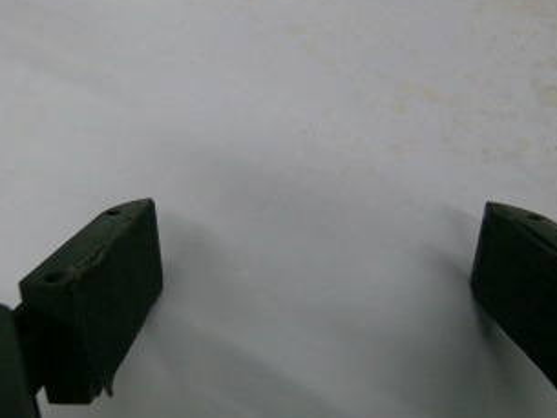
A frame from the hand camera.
The camera is separated from point (493, 345) by ten centimetres.
In camera coordinates, point (548, 212) has a depth of eleven centimetres.
Of point (318, 272) and point (346, 130), the more distant from the viewpoint is point (346, 130).
Looking through the camera, point (245, 313) is about ten centimetres away.
The image puts point (185, 46) at a depth of fourteen centimetres.
